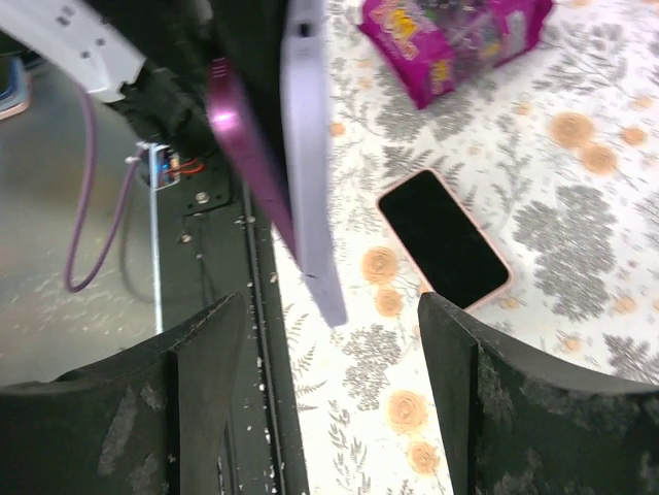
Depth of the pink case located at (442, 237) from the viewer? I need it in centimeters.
Its depth is about 40.3 centimeters.
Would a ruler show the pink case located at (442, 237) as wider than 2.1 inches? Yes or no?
yes
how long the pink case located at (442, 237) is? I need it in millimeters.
I'd guess 150 millimeters.
